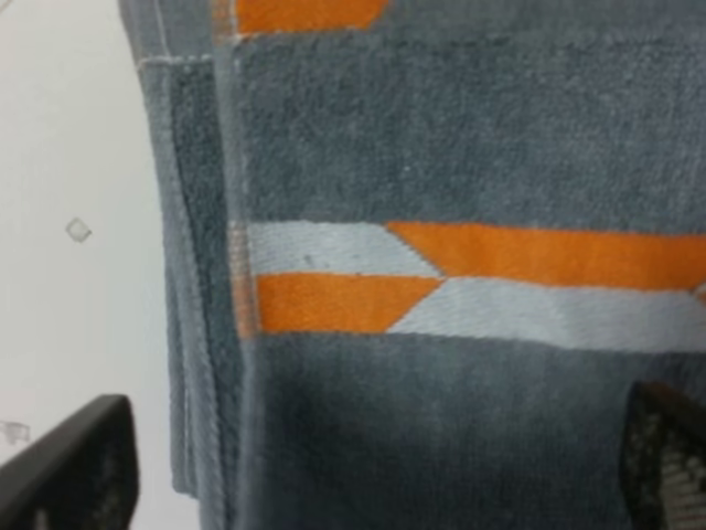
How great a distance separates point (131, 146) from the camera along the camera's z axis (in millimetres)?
183

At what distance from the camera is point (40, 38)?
0.17 meters

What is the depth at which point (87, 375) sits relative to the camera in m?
0.21

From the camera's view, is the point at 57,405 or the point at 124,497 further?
the point at 57,405

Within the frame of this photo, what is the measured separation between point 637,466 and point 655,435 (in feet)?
0.04

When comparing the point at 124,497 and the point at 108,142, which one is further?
the point at 108,142

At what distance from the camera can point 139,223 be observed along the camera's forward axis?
0.19 metres

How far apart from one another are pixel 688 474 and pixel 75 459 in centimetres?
9.4

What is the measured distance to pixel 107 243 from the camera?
0.19 metres

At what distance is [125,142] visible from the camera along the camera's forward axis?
0.18m

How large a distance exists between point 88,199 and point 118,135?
0.068ft

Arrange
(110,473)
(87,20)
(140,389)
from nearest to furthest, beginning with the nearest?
(110,473)
(87,20)
(140,389)

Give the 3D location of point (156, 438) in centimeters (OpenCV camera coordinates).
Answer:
(-6.3, 5.5, 21.5)

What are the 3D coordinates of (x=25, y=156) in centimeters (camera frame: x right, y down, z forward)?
(-8.9, -3.0, 18.5)

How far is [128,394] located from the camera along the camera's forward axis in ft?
0.69

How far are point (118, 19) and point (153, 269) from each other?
0.222ft

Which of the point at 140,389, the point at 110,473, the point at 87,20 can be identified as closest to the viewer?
the point at 110,473

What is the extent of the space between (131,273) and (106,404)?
0.285 feet

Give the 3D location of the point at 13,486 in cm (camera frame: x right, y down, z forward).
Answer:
(-4.5, 2.9, 9.0)

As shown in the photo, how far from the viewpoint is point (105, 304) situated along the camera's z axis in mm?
199

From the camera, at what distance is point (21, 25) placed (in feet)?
0.57

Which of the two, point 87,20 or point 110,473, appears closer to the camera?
point 110,473
